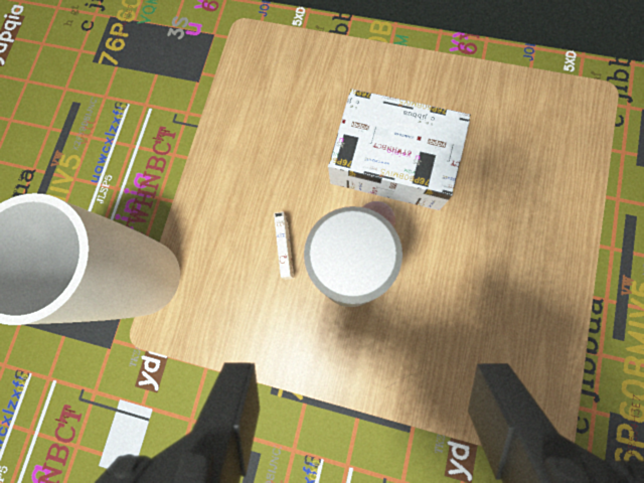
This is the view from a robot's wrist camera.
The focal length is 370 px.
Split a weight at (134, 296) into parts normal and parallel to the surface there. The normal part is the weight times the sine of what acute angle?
about 1 degree
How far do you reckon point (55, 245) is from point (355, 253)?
about 0.227 metres
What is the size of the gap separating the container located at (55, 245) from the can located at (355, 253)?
about 0.124 metres
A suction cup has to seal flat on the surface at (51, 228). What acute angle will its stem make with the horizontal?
about 1 degree
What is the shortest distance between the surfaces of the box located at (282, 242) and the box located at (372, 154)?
about 0.051 metres
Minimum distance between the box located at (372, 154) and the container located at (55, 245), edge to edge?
about 0.155 metres
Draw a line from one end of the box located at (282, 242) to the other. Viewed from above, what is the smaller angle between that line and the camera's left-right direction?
about 83 degrees
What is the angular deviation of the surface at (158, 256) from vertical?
about 3 degrees
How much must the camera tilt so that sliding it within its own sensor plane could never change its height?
about 11 degrees
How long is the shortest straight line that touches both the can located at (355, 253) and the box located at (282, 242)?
about 0.023 metres
